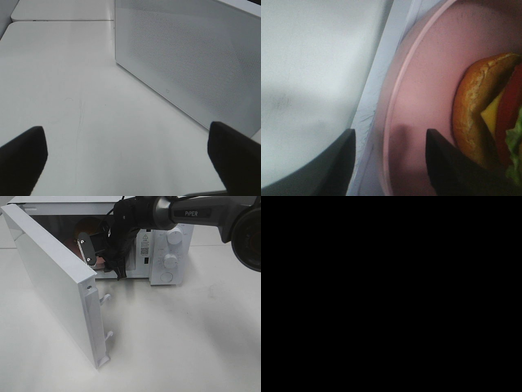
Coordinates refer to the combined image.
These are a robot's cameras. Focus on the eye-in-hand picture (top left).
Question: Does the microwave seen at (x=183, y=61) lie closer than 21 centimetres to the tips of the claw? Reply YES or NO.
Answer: NO

